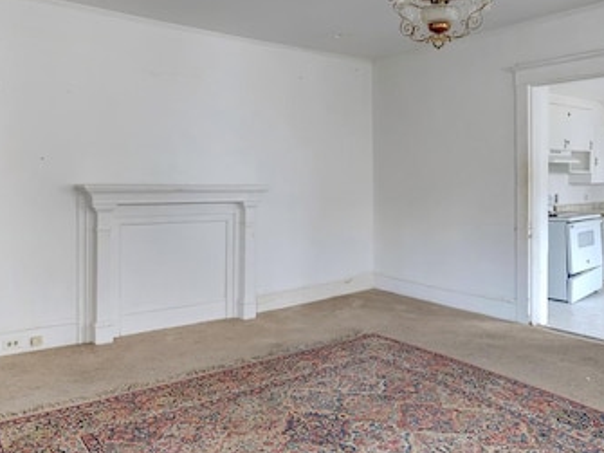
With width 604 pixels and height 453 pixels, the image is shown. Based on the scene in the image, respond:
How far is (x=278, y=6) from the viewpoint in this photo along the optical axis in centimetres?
397

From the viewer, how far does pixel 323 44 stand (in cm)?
508

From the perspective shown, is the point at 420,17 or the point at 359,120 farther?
the point at 359,120

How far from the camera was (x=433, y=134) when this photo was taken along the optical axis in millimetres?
5168

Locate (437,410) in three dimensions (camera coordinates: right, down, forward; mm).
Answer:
(728, 971, 2875)

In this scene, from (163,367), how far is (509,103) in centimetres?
343

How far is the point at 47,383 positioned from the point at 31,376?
0.64ft

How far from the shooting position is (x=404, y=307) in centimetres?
512

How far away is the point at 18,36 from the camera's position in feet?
12.7

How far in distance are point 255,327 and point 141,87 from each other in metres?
2.18

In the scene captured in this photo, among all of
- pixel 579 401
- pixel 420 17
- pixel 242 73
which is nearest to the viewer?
pixel 420 17

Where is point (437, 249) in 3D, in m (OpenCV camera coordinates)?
(1.35, 0.22, 5.24)

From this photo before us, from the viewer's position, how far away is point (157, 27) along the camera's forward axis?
4428mm

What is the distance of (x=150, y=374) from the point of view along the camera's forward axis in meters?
3.54

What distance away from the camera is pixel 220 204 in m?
4.78

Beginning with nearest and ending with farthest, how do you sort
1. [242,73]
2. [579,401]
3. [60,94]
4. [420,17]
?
[420,17]
[579,401]
[60,94]
[242,73]

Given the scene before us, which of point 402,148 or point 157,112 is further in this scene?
point 402,148

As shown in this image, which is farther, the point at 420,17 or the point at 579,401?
the point at 579,401

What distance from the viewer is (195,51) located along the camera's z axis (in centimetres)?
464

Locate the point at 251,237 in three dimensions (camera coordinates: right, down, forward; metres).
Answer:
(-0.43, 0.08, 4.84)

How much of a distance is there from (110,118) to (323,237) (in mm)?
2374

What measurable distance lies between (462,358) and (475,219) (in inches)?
62.7

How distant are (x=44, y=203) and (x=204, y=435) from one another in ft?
7.50
